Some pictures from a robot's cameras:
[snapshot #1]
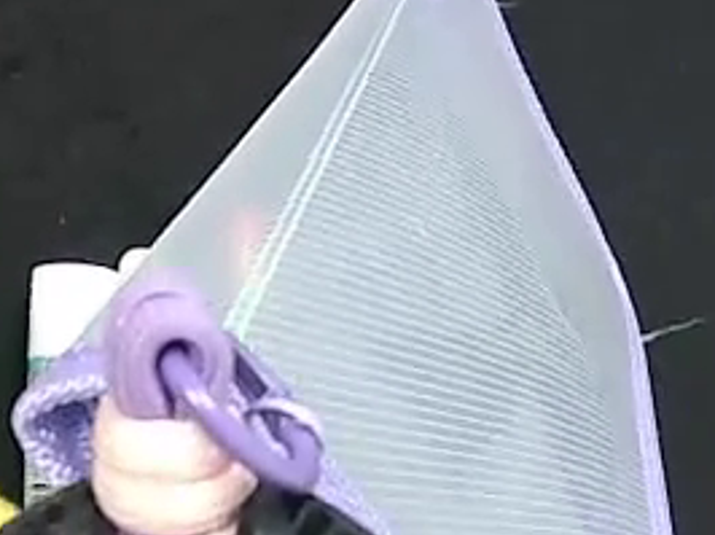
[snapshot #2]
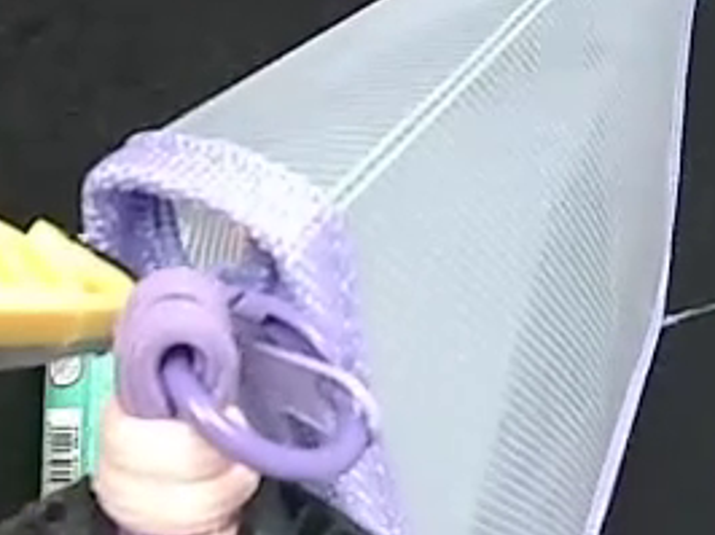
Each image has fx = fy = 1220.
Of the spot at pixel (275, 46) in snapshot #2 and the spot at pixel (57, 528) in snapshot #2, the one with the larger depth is the spot at pixel (275, 46) in snapshot #2.
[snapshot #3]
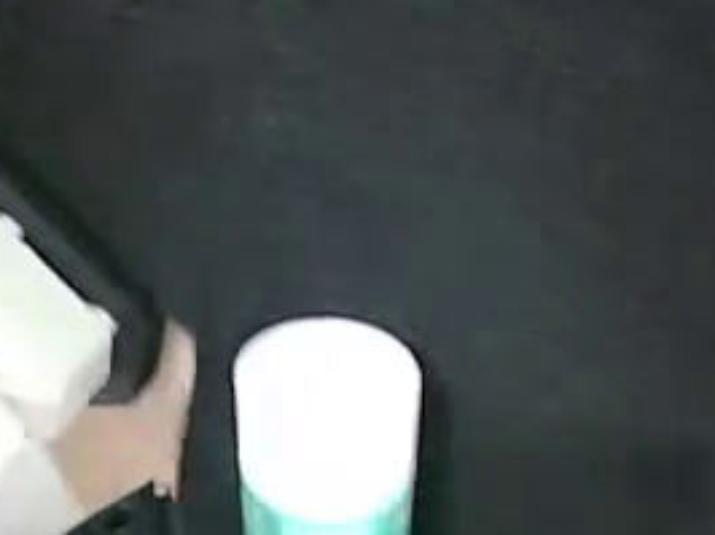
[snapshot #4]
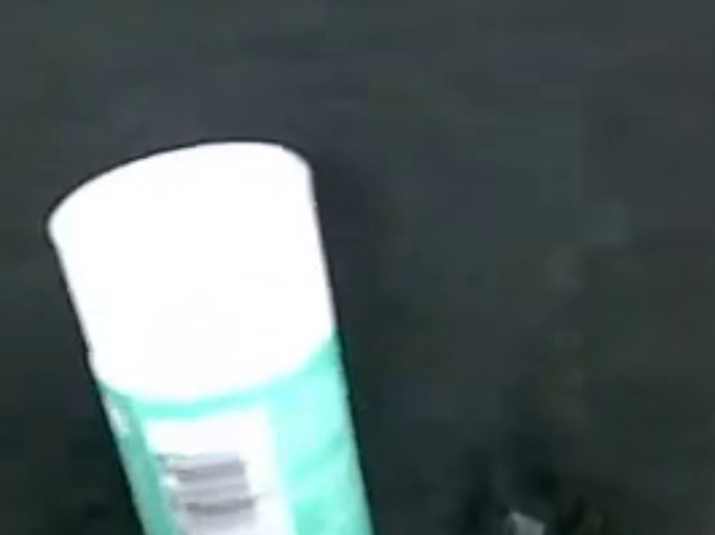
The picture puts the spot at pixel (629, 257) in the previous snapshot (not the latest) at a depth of 0.128 m.
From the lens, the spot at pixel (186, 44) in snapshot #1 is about 0.315 m away.
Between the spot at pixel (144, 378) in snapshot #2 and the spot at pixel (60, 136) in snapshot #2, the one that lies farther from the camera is the spot at pixel (60, 136) in snapshot #2.
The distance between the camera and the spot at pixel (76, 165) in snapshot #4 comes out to 0.101 m.
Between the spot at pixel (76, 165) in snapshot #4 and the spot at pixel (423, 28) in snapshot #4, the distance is 0.030 m.
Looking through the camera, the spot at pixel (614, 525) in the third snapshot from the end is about 0.323 m away.
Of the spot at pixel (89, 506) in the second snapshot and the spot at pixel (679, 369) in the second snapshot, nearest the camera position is the spot at pixel (89, 506) in the second snapshot.
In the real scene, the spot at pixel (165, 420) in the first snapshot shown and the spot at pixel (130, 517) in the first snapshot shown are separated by 0.010 m, point to point.
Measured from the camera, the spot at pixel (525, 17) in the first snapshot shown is 0.356 m away.
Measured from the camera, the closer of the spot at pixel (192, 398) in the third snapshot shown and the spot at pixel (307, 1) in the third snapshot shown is the spot at pixel (307, 1) in the third snapshot shown.
